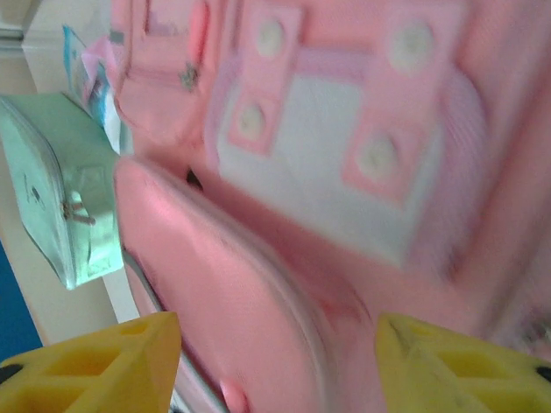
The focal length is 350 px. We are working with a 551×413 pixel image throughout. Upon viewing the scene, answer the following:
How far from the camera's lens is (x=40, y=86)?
61.3cm

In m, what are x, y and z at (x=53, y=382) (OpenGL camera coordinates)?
(-0.039, -0.031, -0.059)

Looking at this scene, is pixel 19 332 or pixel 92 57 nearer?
pixel 92 57

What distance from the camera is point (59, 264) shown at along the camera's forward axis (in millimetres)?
521

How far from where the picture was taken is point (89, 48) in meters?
0.430

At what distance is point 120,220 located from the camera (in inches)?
10.54

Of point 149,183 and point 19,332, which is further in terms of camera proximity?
point 19,332

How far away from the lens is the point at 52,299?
679mm

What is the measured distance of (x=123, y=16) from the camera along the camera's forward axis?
0.818ft

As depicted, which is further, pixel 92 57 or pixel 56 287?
pixel 56 287

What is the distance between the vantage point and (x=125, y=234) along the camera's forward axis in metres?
0.263

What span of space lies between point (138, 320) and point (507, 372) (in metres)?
0.080

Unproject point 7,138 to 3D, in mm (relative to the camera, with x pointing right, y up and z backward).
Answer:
(-389, 99, -492)

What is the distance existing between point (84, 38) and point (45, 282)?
482 mm

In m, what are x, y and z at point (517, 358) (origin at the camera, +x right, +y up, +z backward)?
(0.048, -0.030, -0.067)

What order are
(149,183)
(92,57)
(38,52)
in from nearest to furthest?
(149,183) → (92,57) → (38,52)

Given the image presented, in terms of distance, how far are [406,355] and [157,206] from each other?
0.167m

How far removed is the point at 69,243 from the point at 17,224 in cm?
27.5

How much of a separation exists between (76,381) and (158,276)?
0.174m

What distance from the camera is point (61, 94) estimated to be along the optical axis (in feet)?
1.737

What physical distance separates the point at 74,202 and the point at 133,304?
0.834 ft

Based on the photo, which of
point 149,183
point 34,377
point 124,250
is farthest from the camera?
point 124,250

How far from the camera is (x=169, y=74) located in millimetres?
199
